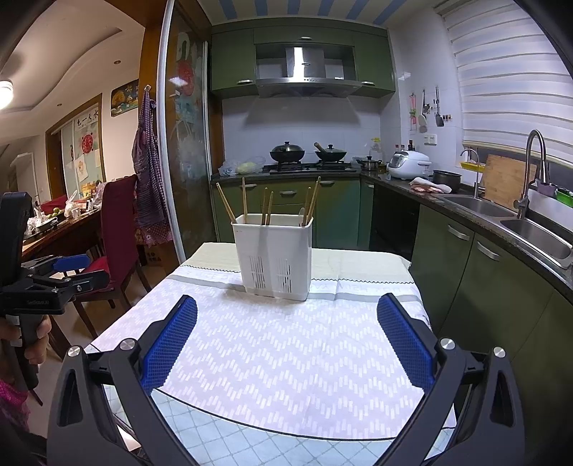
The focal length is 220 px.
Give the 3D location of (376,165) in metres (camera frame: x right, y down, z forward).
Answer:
(0.882, -0.692, 1.915)

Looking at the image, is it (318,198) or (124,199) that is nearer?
(124,199)

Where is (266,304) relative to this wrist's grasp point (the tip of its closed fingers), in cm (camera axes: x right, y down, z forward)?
(-3.7, 9.6, 28.9)

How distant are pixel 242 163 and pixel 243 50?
3.709 ft

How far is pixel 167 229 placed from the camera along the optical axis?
129.7cm

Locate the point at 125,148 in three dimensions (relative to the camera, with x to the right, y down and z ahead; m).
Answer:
(-2.004, -1.113, 2.076)

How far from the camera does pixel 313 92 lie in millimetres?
1831

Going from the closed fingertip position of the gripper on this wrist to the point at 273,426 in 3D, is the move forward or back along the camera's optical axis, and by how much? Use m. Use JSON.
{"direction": "forward", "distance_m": 0.063}

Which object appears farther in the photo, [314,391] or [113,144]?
[113,144]

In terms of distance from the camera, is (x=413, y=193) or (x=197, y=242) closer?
(x=413, y=193)

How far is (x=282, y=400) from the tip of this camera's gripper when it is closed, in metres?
0.201

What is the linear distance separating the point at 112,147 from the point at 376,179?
3.053 meters

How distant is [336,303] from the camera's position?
1.334 feet

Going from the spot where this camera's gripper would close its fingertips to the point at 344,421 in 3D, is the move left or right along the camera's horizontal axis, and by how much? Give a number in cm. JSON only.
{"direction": "right", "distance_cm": 7.1}

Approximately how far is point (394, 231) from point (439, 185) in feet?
1.389

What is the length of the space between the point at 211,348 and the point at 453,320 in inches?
36.29

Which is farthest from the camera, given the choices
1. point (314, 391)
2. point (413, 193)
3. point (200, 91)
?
point (200, 91)

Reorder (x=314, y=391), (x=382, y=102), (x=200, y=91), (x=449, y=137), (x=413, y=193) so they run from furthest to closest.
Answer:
(x=382, y=102) → (x=200, y=91) → (x=449, y=137) → (x=413, y=193) → (x=314, y=391)

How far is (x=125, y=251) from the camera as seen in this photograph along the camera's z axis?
1092mm

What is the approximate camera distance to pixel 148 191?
46.15 inches

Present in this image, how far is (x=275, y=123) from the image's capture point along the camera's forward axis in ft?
6.833

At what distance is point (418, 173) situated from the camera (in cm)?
131.0

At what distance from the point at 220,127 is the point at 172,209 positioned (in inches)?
52.96

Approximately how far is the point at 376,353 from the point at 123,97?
3236 millimetres

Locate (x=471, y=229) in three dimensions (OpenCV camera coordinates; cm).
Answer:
(69.2, -2.8, 59.8)

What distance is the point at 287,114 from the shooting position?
6.714ft

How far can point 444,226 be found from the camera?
76.9cm
